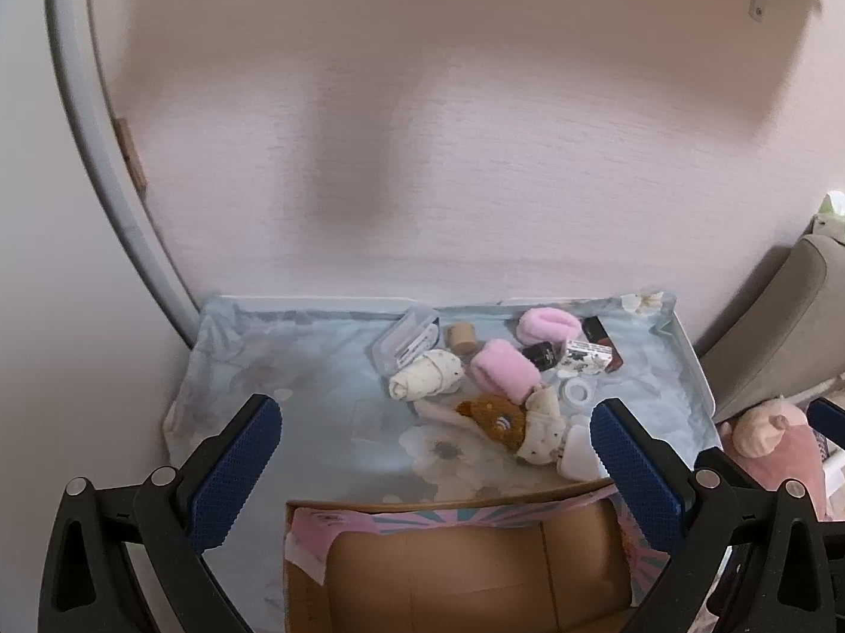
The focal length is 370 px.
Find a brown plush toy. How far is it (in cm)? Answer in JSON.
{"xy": [498, 418], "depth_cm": 35.9}
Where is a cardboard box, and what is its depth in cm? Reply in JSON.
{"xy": [557, 598], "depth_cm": 25.4}
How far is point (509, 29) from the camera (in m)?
0.211
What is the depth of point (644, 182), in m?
0.320
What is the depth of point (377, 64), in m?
0.231
